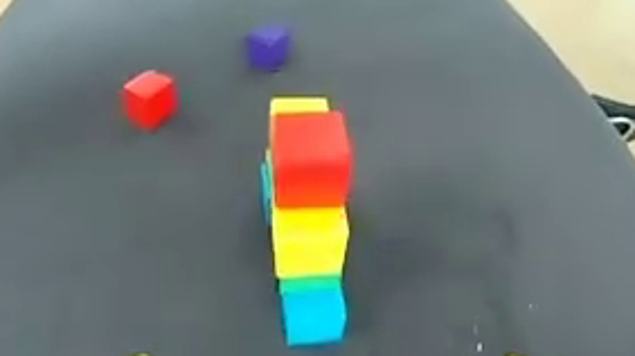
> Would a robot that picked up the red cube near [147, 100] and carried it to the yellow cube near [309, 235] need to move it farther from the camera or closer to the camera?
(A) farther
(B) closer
B
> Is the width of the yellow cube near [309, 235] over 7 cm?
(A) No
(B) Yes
A
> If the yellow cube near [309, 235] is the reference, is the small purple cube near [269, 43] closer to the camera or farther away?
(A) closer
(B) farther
B
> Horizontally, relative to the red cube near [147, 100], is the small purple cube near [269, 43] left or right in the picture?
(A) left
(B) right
B
